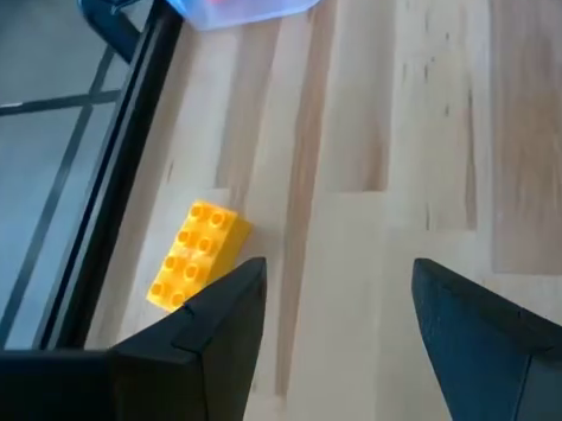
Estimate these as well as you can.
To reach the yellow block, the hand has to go left.
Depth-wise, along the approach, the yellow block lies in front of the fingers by 10.2 centimeters.
